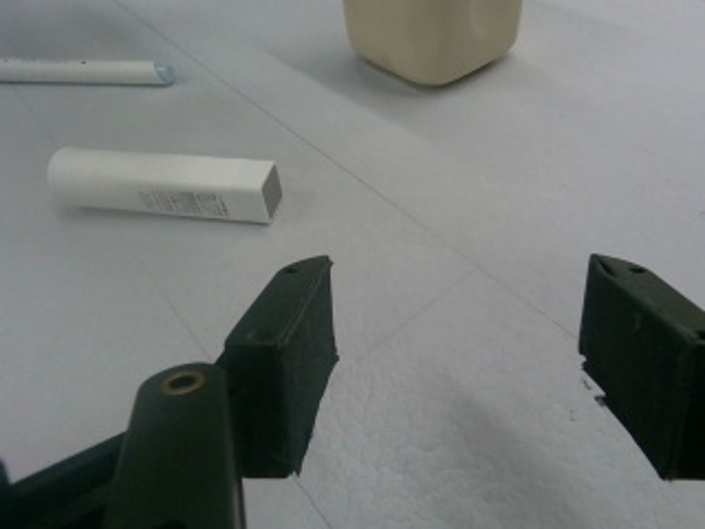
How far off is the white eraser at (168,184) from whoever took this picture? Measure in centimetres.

I'd estimate 18.4cm.

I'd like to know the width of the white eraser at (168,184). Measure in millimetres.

23mm or so.

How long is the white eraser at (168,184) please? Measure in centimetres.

Roughly 9.0cm.

